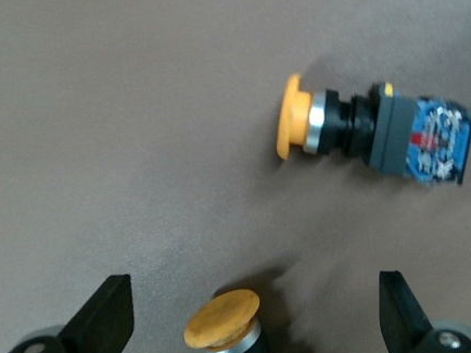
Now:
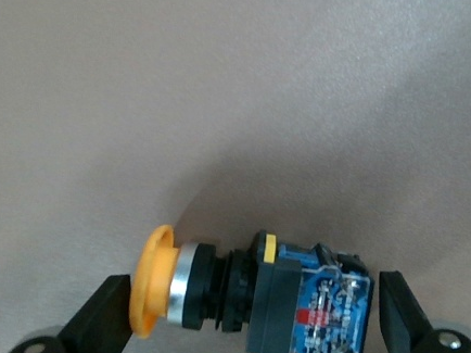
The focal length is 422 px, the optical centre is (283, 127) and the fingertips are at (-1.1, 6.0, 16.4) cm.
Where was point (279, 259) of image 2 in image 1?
[396, 97]
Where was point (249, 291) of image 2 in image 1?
[371, 123]
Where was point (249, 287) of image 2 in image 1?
[371, 120]
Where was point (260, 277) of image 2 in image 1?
[382, 109]
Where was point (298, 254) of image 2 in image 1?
[411, 97]
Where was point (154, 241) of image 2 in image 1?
[294, 83]
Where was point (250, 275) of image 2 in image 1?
[372, 111]
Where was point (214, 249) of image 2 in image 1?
[338, 95]
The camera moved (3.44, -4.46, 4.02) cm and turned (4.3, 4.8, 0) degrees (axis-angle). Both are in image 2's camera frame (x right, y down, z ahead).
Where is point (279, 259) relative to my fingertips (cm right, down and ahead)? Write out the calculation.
In image 1: (396, 97)
Lens distortion: small
Without the rotation = (396, 97) rotated by (-4.3, -4.8, 0) degrees = (359, 129)
Shift in y = 129 - 259 = -130 px
Pixels from centre = 129 - 127 = 2 px
Depth = (focal length × move down - pixels from centre × move ahead) / shift = (422 × (-4.46) - 2 × 4.02) / (-130) = (-1882.12 - 8.04) / (-130) = -1890.16 / (-130) = 14.5 cm
Right of the camera = (x - centre x) × depth / focal length = (279 - 283) × 14.5 / 422 = -0.1 cm
Down from the camera = (y - centre y) × depth / focal length = (259 - 127) × 14.5 / 422 = 4.5 cm
Offset = (right, down, depth) - fingertips = (-0.1, 4.5, 14.5) - (-1.1, 6.0, 16.4) = (1.0, -1.5, -1.9) cm
Between the fingers? maybe
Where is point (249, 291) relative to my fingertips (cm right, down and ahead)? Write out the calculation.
In image 1: (371, 123)
Lens distortion: small
Without the rotation = (371, 123) rotated by (-4.3, -4.8, 0) degrees = (335, 155)
Shift in y = 155 - 291 = -136 px
Pixels from centre = 155 - 127 = 28 px
Depth = (focal length × move down - pixels from centre × move ahead) / shift = (422 × (-4.46) - 28 × 4.02) / (-136) = (-1882.12 - 112.56) / (-136) = -1994.68 / (-136) = 14.7 cm
Right of the camera = (x - centre x) × depth / focal length = (249 - 283) × 14.7 / 422 = -1.2 cm
Down from the camera = (y - centre y) × depth / focal length = (291 - 127) × 14.7 / 422 = 5.7 cm
Offset = (right, down, depth) - fingertips = (-1.2, 5.7, 14.7) - (-1.1, 6.0, 16.4) = (-0.1, -0.3, -1.7) cm
Between the fingers? yes
